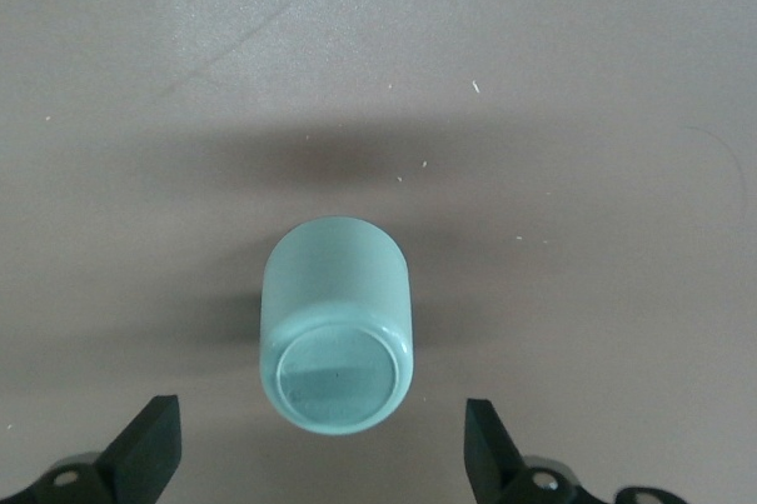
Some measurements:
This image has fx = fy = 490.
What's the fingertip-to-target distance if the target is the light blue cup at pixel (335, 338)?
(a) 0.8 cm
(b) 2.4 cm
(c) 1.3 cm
b
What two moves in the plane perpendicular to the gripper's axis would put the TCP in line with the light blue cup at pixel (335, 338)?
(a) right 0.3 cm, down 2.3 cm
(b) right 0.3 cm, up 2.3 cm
b
